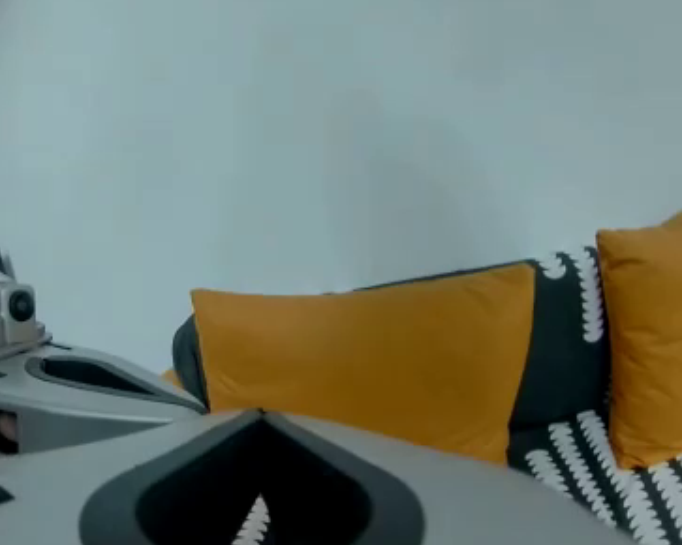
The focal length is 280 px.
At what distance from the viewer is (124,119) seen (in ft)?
1.83

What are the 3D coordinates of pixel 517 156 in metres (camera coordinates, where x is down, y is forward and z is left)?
(-0.210, 0.502, -0.342)

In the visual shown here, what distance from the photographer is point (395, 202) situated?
556mm

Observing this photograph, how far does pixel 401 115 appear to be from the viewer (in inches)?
20.15

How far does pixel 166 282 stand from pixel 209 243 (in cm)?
18.0

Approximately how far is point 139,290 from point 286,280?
1.453 ft

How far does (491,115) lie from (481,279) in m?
0.34

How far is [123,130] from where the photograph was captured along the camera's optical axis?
0.57 metres

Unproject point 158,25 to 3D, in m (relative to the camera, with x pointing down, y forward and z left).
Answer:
(-0.651, 0.485, 0.428)

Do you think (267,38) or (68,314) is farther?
(68,314)

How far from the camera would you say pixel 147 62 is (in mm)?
516

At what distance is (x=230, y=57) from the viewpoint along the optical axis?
0.51 meters

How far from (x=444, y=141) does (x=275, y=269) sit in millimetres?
427

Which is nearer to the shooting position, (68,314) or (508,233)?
(508,233)

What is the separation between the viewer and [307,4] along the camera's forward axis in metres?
0.46

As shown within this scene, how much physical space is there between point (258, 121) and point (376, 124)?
0.808 feet

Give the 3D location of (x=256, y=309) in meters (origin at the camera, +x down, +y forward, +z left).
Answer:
(0.055, 0.405, 0.123)

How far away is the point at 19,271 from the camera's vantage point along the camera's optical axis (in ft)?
2.40

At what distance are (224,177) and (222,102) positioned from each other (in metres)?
0.17

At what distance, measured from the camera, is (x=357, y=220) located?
573 millimetres

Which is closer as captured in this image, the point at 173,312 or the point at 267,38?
the point at 267,38
